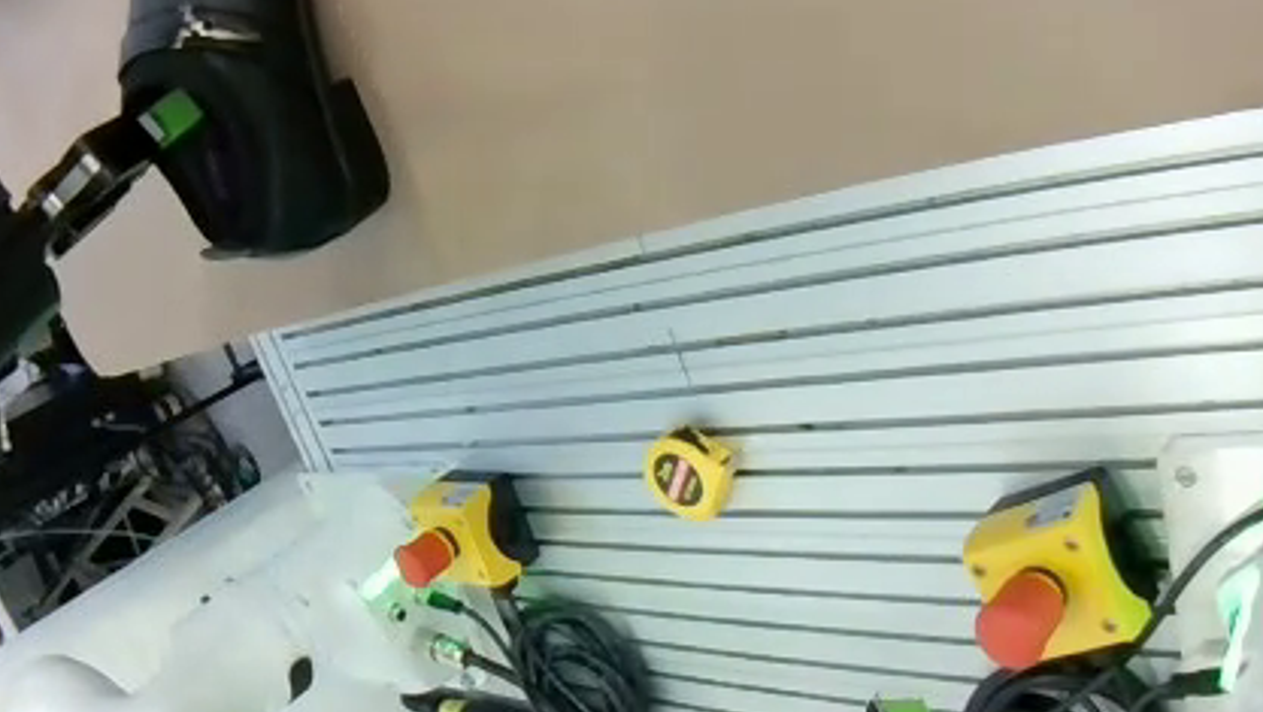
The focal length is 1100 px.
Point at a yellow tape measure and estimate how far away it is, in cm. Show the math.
Position in the image: (689, 468)
Edges: (649, 452), (728, 492)
Apparent size = √((728 − 649)² + (492 − 452)²) = 89 px
True size ≈ 6.0 cm
Distance from the camera = focal length × true size ÷ apparent size = 1100 × 6.0 ÷ 89 = 74.2 cm
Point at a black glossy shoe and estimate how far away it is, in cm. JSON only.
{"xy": [280, 174], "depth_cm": 52.2}
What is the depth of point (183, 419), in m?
2.907
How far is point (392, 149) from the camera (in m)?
0.563
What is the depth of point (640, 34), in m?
0.428
